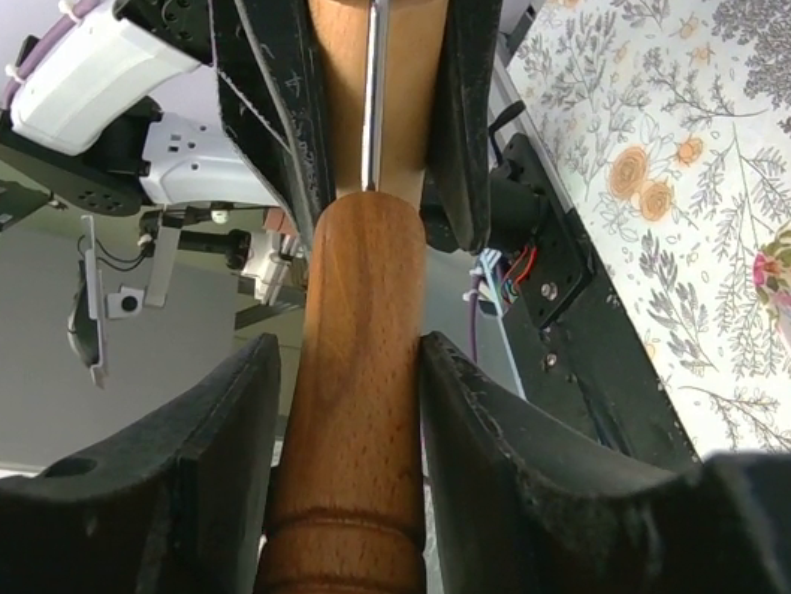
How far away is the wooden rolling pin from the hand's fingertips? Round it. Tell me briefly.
About 6cm from the wooden rolling pin.

